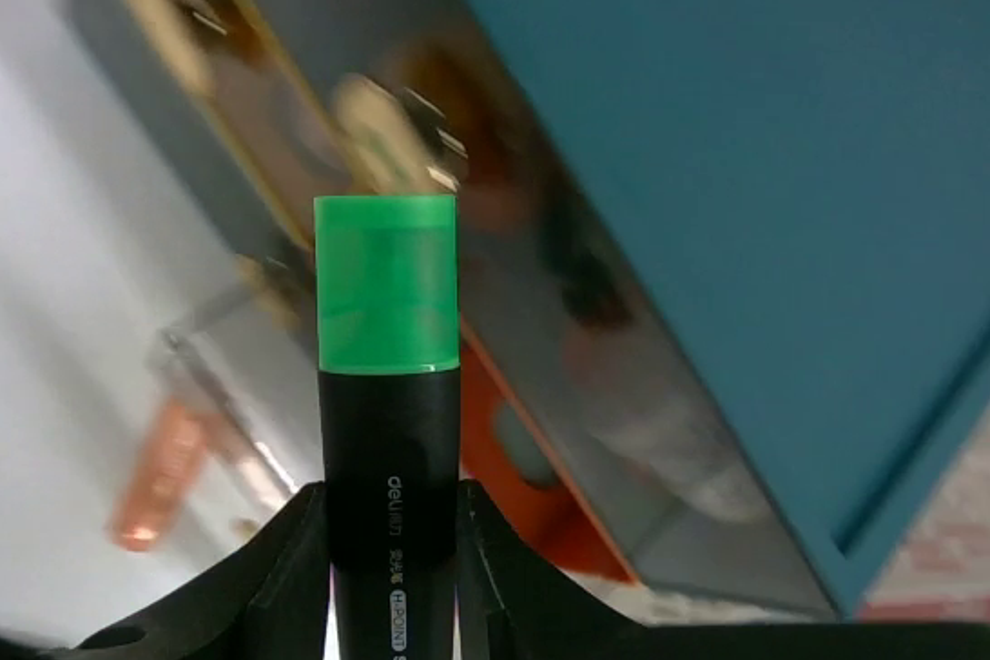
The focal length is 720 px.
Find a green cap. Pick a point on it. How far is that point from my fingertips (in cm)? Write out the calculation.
Where the fingertips would meet: pixel (395, 497), depth ≈ 14.9 cm
Green cap: pixel (387, 354), depth ≈ 12.6 cm
Forward = object depth − fingertip depth = 12.6 − 14.9 = -2.3 cm
Right of the fingertips ≈ -0.1 cm
Down from the fingertips ≈ -2.8 cm
Straight-line distance = √(forward² + right² + down²) = √((-2.3)² + (-0.1)² + (-2.8)²) = 3.6 cm
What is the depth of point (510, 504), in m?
0.32
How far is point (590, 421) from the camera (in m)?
0.23
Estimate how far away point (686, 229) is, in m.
0.18
